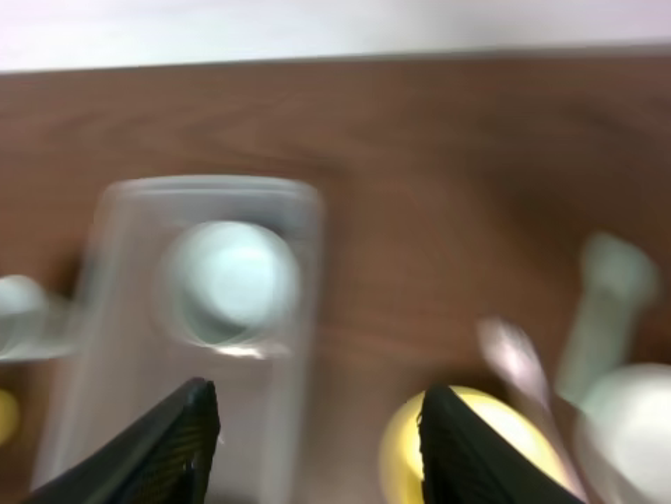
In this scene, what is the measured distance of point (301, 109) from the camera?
519mm

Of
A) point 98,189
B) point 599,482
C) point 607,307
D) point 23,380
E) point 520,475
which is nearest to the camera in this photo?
point 520,475

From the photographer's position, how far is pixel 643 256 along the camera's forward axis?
0.420 metres

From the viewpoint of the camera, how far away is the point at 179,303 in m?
0.418

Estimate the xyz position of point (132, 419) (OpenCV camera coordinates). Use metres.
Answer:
(-0.190, 0.156, 0.413)

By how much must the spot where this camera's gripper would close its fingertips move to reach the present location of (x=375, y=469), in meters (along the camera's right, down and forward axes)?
(0.039, 0.154, 0.300)

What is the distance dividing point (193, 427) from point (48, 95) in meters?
0.655

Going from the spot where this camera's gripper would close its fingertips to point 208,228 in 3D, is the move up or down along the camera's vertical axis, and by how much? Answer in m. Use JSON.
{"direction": "up", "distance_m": 0.056}

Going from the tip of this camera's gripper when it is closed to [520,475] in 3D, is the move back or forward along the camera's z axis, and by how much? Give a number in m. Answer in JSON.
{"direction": "back", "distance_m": 0.033}

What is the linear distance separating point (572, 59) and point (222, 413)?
0.511 meters

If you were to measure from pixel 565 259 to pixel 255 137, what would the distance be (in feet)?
1.135

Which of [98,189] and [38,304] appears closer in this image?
[38,304]

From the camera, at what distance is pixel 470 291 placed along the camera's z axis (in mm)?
432

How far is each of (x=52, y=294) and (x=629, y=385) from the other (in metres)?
0.574

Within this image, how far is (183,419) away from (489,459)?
50mm

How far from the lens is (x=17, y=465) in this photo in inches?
17.18

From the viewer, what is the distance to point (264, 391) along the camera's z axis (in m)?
0.427

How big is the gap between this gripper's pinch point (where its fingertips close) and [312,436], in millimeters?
342

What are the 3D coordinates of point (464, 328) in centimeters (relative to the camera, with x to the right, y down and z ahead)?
(11.8, 7.0, 42.2)

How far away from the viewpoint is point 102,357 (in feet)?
1.232

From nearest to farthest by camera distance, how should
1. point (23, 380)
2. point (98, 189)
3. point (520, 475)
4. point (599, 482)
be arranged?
point (520, 475) < point (599, 482) < point (23, 380) < point (98, 189)

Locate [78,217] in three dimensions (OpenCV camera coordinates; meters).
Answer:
(-0.302, -0.040, 0.516)

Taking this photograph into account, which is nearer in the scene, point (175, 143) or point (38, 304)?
point (38, 304)

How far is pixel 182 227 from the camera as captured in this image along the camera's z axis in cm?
45.6

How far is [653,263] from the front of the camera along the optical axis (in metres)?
0.418

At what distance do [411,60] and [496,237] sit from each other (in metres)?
0.227

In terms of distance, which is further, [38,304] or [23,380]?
[23,380]
